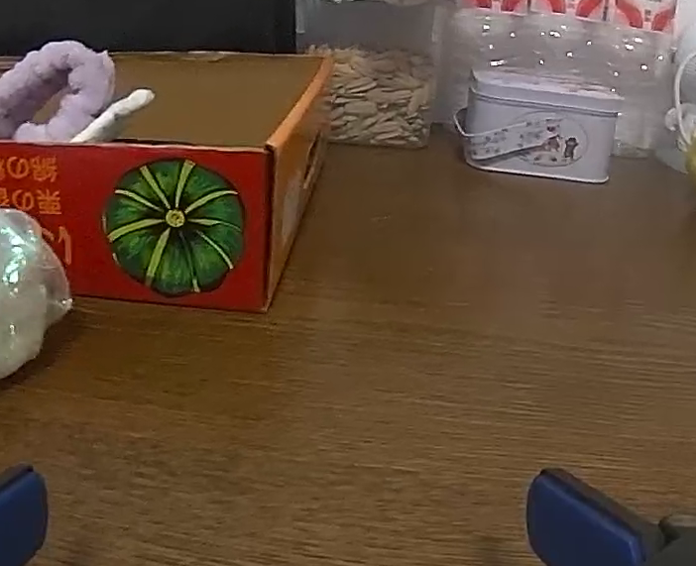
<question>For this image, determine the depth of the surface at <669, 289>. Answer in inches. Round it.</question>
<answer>About 14 inches.</answer>
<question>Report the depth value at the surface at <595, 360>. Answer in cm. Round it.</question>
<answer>Looks like 29 centimeters.</answer>
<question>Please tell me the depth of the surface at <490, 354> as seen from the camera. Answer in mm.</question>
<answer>About 284 millimeters.</answer>
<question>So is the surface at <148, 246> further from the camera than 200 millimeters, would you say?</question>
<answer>Yes.</answer>
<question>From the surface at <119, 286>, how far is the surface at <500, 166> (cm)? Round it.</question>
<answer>I'd say 29 centimeters.</answer>
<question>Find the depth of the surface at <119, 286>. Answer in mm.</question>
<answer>It's about 300 millimeters away.</answer>
